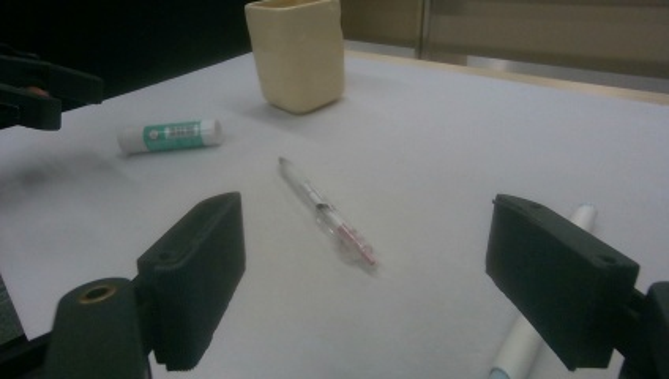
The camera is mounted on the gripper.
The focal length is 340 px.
Of the spot at [546, 332] and the spot at [551, 176], which has the smaller depth?
Answer: The spot at [546, 332], I think.
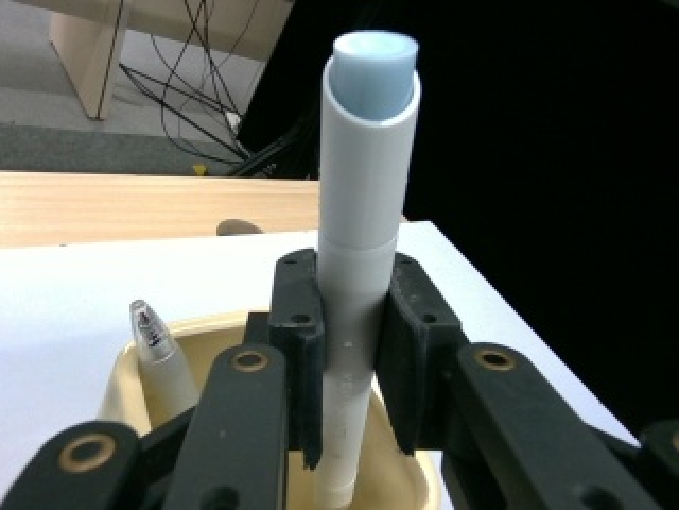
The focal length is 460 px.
Of the spot at [200, 330] and the spot at [302, 404], which has the smaller depth?
Answer: The spot at [302, 404], I think.
